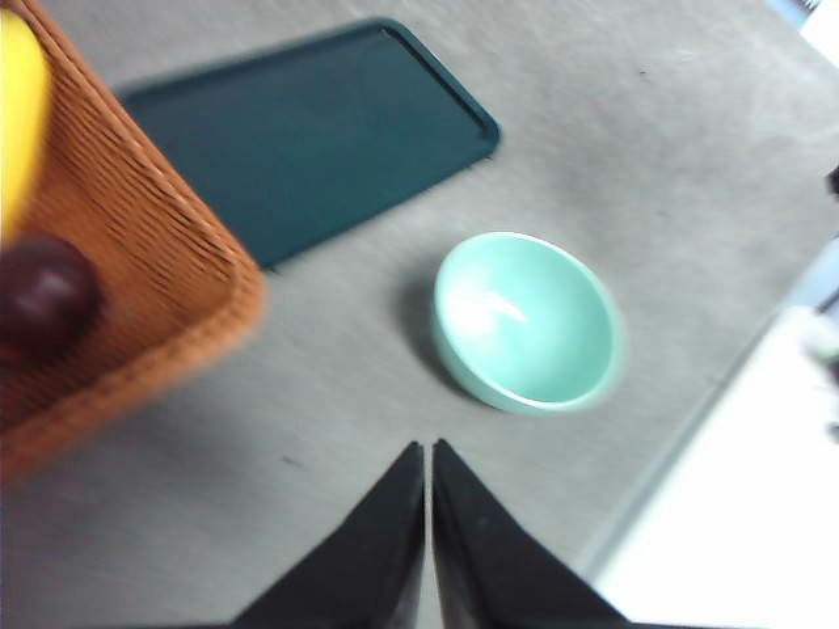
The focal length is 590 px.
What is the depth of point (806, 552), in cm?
40.7
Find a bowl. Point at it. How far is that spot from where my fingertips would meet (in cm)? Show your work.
Where the fingertips would meet: pixel (434, 458), depth ≈ 12.3 cm
Bowl: pixel (527, 321), depth ≈ 42.8 cm
Forward = object depth − fingertip depth = 42.8 − 12.3 = 30.5 cm
Right of the fingertips ≈ 7.0 cm
Down from the fingertips ≈ -2.5 cm
Distance = √(forward² + right² + down²) = √(30.5² + 7.0² + (-2.5)²) = 31.4 cm
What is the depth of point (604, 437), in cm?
40.4
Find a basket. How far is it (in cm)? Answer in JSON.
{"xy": [143, 282], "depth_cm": 34.4}
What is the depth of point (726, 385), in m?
0.460
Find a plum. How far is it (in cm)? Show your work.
Position in the image: (42, 299)
Edges: (51, 239), (51, 358)
Apparent span = 358 − 239 = 119 px
True span ≈ 5.6 cm
Depth = focal length × true span / apparent span = 590 × 5.6 / 119 = 27.8 cm
